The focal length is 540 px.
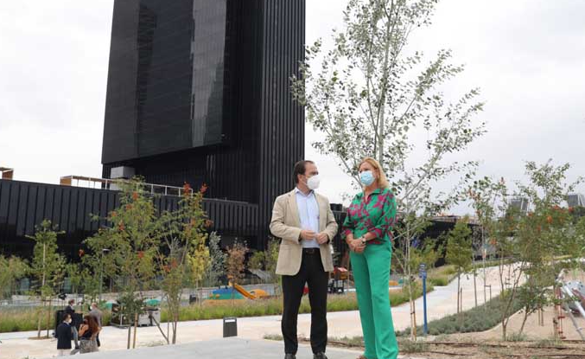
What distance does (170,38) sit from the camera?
58.8 metres

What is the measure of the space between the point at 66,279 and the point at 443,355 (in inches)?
1223

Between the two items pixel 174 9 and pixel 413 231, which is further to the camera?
pixel 174 9

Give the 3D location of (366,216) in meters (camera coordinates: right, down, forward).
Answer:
(0.62, 0.31, 4.55)

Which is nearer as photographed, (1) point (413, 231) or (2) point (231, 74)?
(1) point (413, 231)

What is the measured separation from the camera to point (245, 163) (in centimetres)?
5211

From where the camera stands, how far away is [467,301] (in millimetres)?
25955

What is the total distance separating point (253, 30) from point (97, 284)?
41.0 meters

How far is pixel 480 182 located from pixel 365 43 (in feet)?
11.2

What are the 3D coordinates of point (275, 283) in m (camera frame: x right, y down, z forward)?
(-0.92, 5.61, 29.61)

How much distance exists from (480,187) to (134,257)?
7830mm

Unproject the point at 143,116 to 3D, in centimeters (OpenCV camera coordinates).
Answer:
(-1616, -688, 6000)

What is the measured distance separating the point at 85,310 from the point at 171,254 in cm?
875

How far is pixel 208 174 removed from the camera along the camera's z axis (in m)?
54.9

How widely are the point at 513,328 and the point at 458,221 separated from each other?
10783 mm

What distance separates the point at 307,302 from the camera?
956 inches

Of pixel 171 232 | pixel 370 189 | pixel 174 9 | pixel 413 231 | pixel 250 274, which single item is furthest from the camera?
pixel 174 9

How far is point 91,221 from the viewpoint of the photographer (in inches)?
1522

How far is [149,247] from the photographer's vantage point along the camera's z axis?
529 inches

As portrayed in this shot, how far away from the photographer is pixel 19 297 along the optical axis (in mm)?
29756

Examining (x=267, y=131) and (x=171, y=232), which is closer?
(x=171, y=232)

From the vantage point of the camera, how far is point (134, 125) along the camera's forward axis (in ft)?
200

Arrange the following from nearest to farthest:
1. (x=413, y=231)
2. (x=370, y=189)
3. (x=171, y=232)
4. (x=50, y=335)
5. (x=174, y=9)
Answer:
(x=370, y=189), (x=413, y=231), (x=171, y=232), (x=50, y=335), (x=174, y=9)
